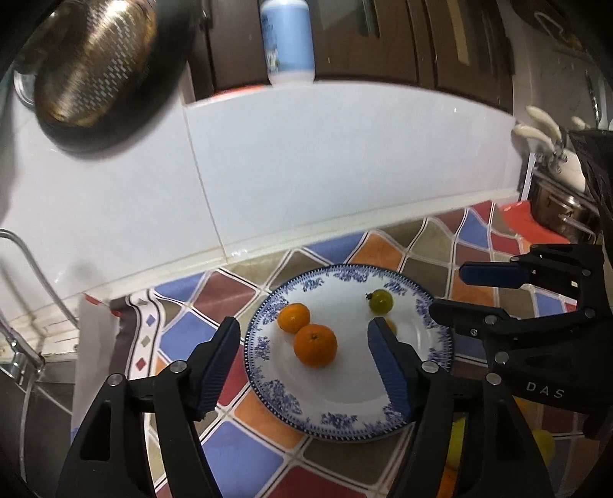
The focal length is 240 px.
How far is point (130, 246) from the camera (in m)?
0.258
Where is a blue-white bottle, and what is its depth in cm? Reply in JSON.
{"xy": [297, 59], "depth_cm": 20.1}
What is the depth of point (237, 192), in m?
0.270
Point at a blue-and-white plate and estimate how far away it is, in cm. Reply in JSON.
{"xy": [341, 402], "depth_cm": 17.9}
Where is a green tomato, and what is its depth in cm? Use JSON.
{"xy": [379, 301], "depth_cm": 24.7}
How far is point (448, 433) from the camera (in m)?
0.043
